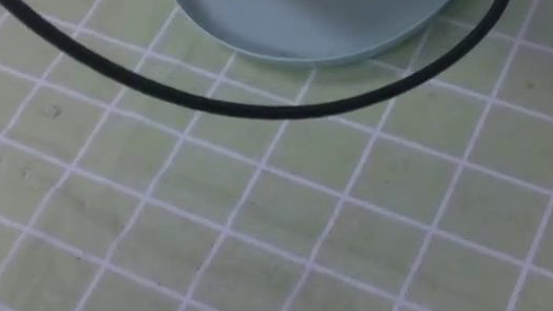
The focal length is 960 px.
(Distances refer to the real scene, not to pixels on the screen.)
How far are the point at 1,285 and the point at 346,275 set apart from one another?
17.6 cm

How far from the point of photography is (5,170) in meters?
0.533

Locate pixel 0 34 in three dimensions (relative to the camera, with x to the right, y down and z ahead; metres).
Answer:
(-0.163, -0.072, 0.581)

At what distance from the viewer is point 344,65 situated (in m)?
0.519

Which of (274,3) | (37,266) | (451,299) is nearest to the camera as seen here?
(451,299)

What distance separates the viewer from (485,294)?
1.453 ft

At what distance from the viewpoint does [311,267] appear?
468mm

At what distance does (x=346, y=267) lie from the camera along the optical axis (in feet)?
1.523

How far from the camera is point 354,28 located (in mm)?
525

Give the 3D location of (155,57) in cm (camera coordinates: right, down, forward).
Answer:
(-6.8, -5.6, 54.9)

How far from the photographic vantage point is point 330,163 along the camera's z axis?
1.616ft

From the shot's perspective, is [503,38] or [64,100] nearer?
[503,38]

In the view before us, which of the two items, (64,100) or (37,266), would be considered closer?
(37,266)

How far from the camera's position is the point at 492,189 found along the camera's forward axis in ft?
1.531

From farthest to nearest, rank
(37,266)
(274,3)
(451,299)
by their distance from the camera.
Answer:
(274,3)
(37,266)
(451,299)

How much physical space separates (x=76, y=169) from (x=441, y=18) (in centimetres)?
21.4

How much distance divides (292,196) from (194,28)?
4.98 inches

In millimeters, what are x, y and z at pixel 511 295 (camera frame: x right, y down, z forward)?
(109, 65, 440)

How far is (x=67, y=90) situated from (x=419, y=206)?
214 millimetres

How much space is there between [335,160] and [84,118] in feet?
0.476

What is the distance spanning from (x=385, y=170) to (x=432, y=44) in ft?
0.262

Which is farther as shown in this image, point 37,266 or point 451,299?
point 37,266

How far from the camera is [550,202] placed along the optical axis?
457 millimetres
